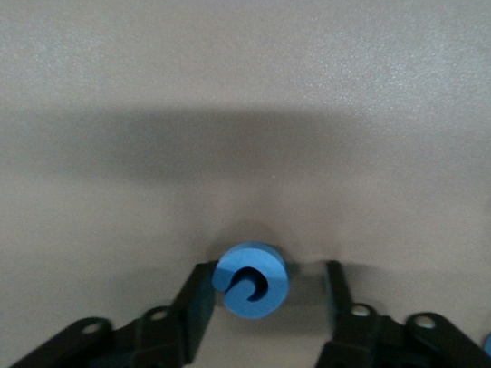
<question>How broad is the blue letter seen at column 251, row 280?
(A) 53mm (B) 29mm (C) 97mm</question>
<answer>B</answer>
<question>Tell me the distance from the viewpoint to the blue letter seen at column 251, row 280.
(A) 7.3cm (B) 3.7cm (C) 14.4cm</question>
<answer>C</answer>
